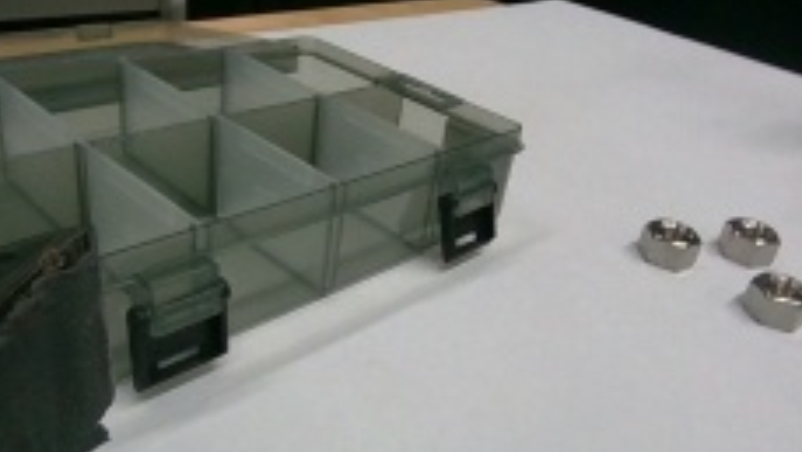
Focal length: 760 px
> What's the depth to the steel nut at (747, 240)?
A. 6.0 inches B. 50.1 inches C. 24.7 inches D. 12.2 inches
D.
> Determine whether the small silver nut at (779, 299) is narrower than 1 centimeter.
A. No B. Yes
A.
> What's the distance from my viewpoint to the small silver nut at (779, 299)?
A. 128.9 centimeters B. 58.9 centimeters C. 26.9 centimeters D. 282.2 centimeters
C.
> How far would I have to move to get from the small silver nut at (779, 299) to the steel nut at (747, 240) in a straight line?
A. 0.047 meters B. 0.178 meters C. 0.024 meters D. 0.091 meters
A.
